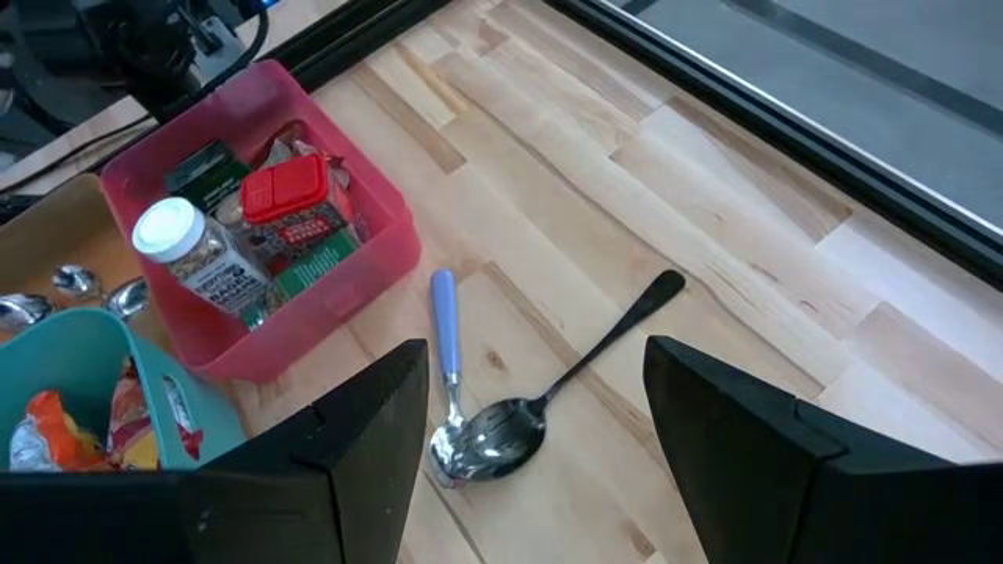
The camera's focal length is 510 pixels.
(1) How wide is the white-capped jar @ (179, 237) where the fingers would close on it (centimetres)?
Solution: 4.9 centimetres.
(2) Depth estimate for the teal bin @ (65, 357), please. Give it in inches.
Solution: 12.8 inches.
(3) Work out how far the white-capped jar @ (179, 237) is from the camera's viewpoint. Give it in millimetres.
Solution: 336 millimetres.
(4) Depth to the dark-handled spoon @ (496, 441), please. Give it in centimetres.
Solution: 32.3 centimetres.
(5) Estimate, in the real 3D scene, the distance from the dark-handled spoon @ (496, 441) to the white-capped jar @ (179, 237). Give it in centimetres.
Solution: 24.7 centimetres.
